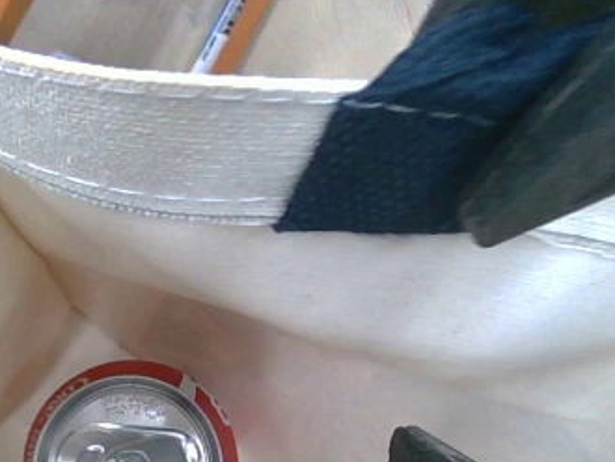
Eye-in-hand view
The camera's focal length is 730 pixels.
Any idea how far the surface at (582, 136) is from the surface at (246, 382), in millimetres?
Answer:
about 249 millimetres
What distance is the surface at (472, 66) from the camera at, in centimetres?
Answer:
about 8.9 centimetres
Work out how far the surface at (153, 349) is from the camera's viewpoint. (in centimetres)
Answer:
about 30.7 centimetres
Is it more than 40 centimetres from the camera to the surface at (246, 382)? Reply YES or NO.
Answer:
NO
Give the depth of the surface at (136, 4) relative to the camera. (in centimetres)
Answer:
about 35.5 centimetres
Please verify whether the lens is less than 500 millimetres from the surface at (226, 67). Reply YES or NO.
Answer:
YES
